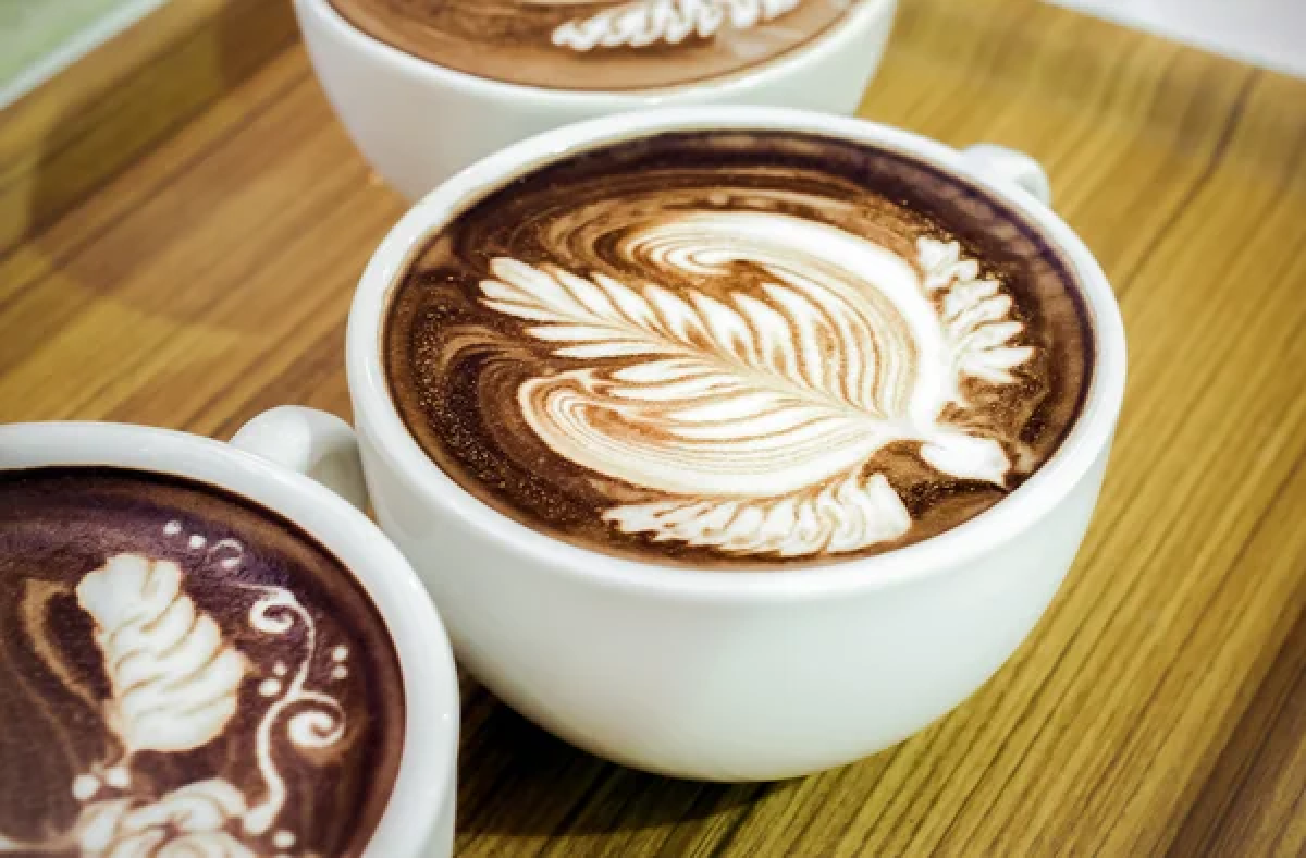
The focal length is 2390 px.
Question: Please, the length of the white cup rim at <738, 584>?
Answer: 112 mm

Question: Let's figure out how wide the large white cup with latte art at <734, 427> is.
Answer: 112 mm

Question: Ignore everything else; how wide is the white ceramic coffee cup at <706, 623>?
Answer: 95 mm

